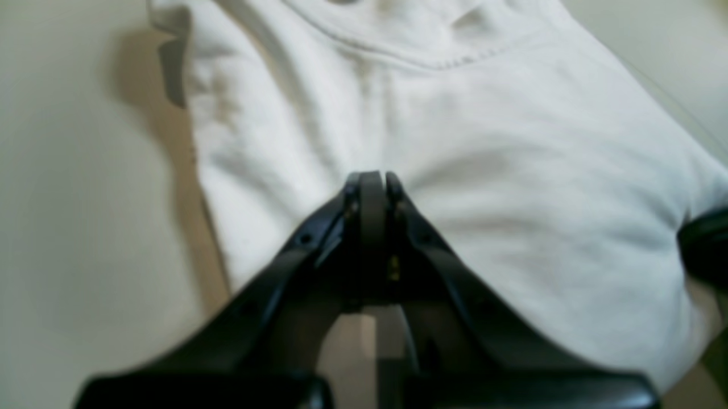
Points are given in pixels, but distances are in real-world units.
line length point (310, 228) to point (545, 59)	20 centimeters.
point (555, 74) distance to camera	20 centimeters.
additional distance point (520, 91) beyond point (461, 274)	11 centimeters.
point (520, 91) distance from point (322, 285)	17 centimeters.
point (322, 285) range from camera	9 centimeters.
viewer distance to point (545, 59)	20 centimeters.
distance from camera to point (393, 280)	10 centimeters.
